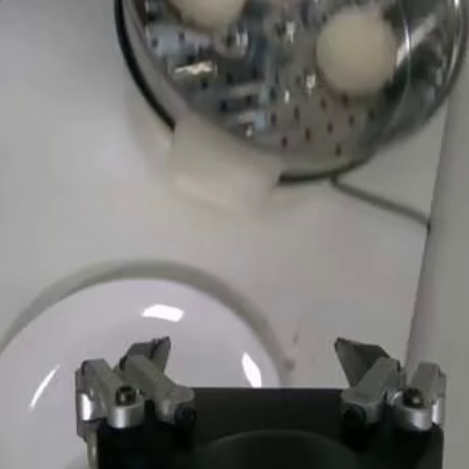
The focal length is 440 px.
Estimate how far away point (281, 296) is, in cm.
51.9
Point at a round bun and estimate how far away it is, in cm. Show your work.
Position in the image: (357, 40)
Edge pixels: (317, 51), (396, 51)
Span in the image = 396 − 317 = 79 px
Physical span ≈ 6.9 cm
Distance from the camera = focal length × physical span / span in the image = 440 × 6.9 / 79 = 38.4 cm
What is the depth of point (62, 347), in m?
0.44
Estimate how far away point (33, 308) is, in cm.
45.2
